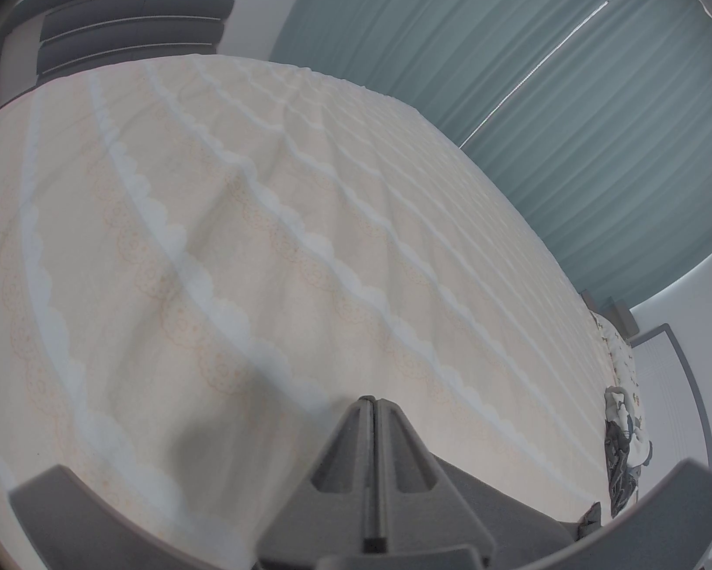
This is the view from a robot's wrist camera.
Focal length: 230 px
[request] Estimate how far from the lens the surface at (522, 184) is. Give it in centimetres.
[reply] 107 centimetres
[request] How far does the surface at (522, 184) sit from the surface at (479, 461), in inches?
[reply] 58 inches
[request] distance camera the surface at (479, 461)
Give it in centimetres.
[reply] 13 centimetres
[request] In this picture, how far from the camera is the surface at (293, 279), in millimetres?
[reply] 133 millimetres
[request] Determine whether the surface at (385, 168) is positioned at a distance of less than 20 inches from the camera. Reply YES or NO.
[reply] YES
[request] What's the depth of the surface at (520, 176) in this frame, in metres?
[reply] 1.05 metres
